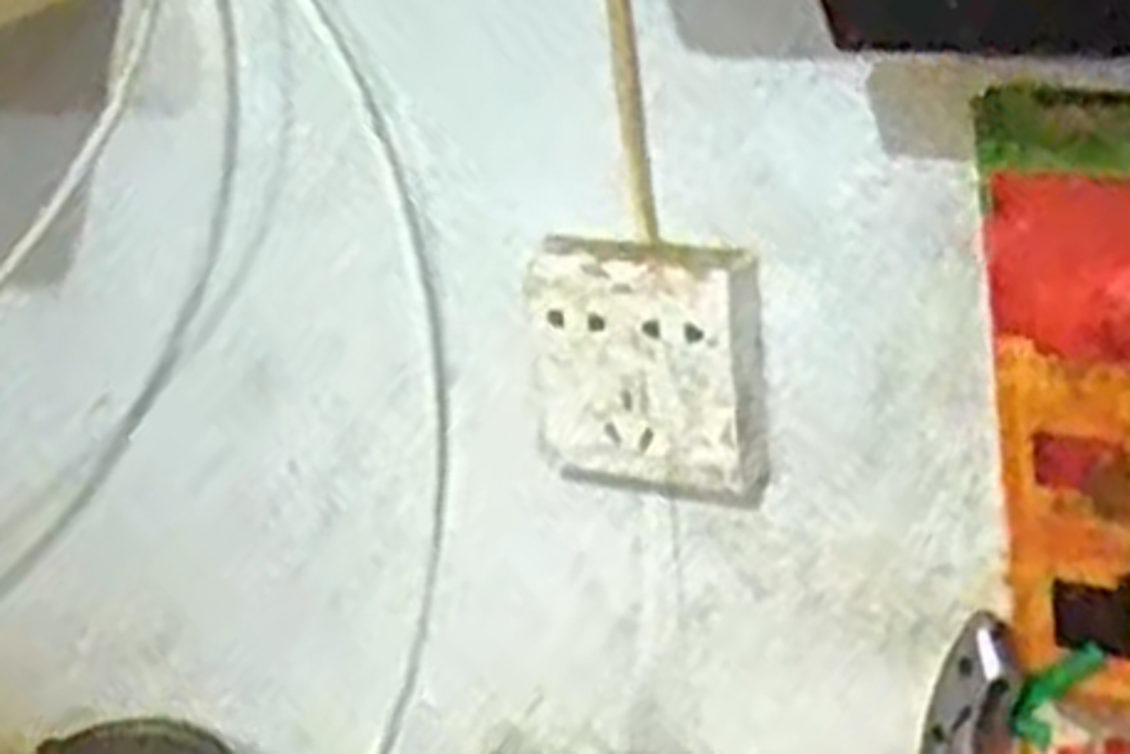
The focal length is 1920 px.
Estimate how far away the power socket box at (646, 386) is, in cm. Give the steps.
Edge pixels: (662, 241), (662, 490)
Physical span ≈ 9.1 cm
Span in the image = 490 - 241 = 249 px
Distance from the camera = focal length · physical span / span in the image = 1920 · 9.1 / 249 = 70.2 cm
